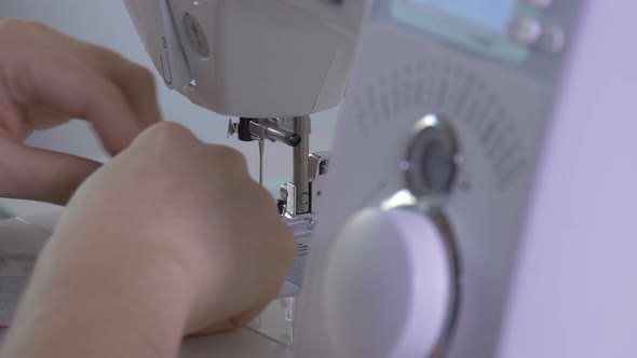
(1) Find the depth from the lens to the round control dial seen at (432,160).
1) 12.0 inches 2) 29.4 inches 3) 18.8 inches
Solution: 1) 12.0 inches
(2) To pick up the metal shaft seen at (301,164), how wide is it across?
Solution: 0.3 inches
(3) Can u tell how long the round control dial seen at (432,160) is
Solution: 0.8 inches
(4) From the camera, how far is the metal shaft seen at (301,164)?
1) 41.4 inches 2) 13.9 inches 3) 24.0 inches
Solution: 3) 24.0 inches
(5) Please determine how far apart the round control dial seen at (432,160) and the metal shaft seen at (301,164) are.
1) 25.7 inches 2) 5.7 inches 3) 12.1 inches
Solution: 3) 12.1 inches
